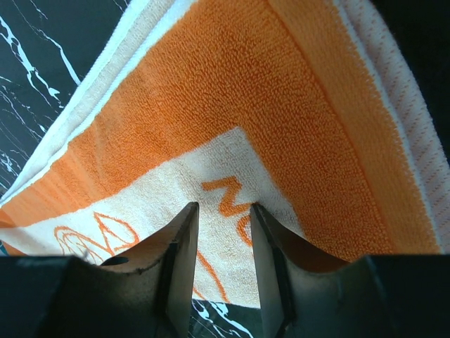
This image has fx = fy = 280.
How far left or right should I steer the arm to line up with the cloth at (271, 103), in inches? right: 0.7 inches
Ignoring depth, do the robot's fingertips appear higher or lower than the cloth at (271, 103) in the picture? lower
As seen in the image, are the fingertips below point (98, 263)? no
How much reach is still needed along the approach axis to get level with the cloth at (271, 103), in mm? 7 millimetres
